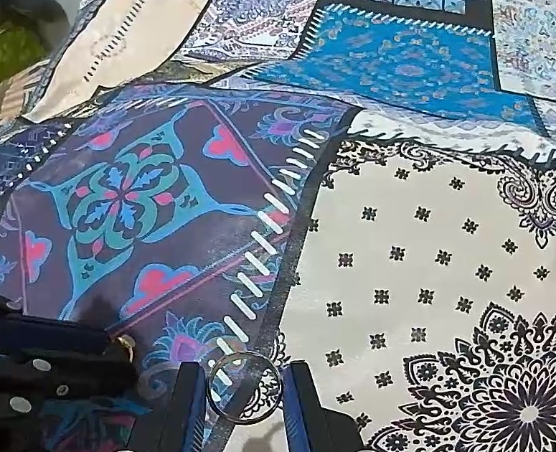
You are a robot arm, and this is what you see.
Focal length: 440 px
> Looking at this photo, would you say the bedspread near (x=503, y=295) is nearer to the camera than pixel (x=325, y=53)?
Yes.
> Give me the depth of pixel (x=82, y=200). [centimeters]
Somewhere near 24.6cm.
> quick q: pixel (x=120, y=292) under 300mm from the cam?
Yes.
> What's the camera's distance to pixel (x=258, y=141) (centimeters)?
It's about 24.5cm away.
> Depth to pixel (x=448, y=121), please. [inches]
Its depth is about 11.2in.
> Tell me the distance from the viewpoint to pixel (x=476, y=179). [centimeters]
Depth: 19.6cm.
